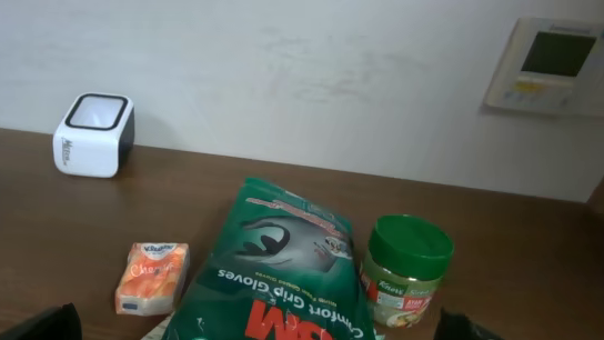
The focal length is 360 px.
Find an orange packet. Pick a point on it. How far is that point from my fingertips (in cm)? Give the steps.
Where the fingertips would meet: at (248, 331), depth ~ 9.5 cm
Orange packet: at (149, 288), depth ~ 30.5 cm
Forward = object depth - fingertip depth = 30.5 - 9.5 = 21.0 cm
Right of the fingertips ~ -8.4 cm
Down from the fingertips ~ 4.1 cm
Distance = sqrt(forward**2 + right**2 + down**2) = sqrt(21.0**2 + (-8.4)**2 + 4.1**2) = 23.0 cm
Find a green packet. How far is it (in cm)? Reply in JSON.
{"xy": [268, 338], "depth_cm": 21.9}
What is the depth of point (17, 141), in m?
0.592
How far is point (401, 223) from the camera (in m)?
0.318
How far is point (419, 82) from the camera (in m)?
0.545
